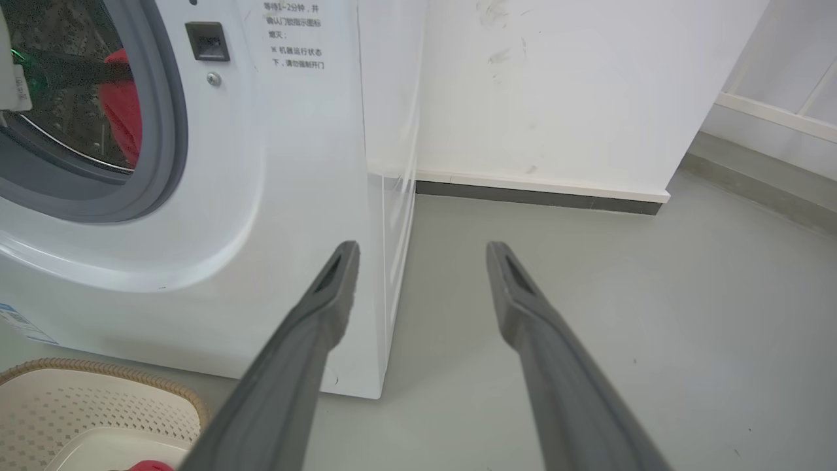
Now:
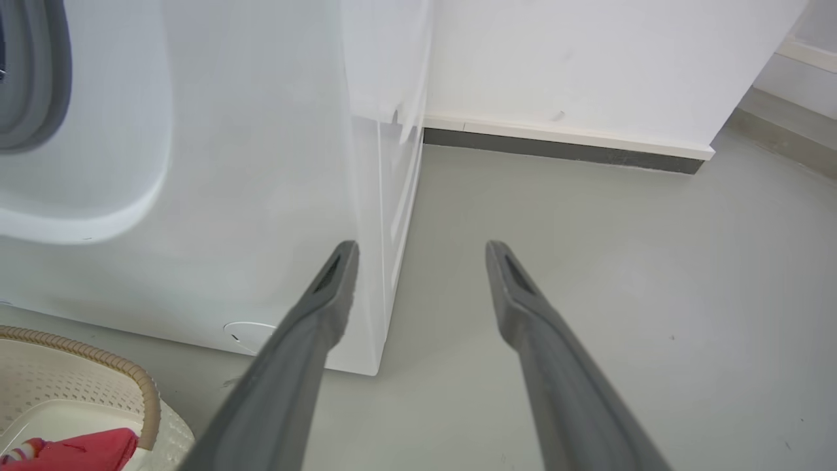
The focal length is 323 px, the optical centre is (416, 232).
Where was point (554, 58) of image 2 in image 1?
[524, 124]
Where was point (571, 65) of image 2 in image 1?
[538, 129]
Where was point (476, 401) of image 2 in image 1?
[467, 420]
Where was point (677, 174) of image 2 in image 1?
[640, 215]
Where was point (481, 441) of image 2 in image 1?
[472, 454]
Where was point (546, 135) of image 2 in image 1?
[522, 185]
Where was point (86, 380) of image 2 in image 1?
[137, 407]
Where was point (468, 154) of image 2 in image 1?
[456, 202]
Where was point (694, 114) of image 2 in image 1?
[646, 164]
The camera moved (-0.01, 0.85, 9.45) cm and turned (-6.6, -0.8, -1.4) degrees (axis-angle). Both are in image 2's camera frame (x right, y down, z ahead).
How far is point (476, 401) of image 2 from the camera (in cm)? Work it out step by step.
In image 1: (467, 420)
Lens distortion: small
Without the rotation = (467, 420) rotated by (6.6, 0.8, 1.4) degrees = (465, 375)
Disparity in y = 375 - 401 = -26 px
Pixels from centre = 375 - 232 = 143 px
Depth = (focal length · move down - pixels from centre · move ahead) / disparity = (323 · 0.85 - 143 · 9.45) / (-26) = (274.55 - 1351.35) / (-26) = -1076.8 / (-26) = 41.4 cm
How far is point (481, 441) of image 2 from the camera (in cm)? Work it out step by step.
In image 1: (472, 454)
Lens distortion: small
Without the rotation = (472, 454) rotated by (6.6, 0.8, 1.4) degrees = (468, 405)
Disparity in y = 405 - 441 = -36 px
Pixels from centre = 405 - 232 = 173 px
Depth = (focal length · move down - pixels from centre · move ahead) / disparity = (323 · 0.85 - 173 · 9.45) / (-36) = (274.55 - 1634.85) / (-36) = -1360.3 / (-36) = 37.8 cm
